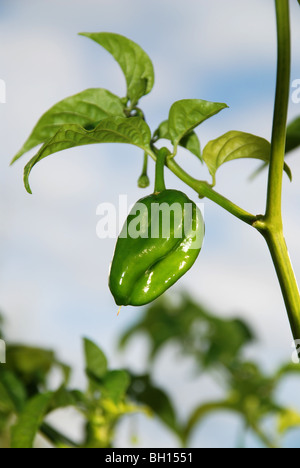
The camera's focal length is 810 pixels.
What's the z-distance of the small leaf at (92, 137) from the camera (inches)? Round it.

13

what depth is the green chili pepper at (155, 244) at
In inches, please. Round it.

13

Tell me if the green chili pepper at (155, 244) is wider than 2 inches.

no

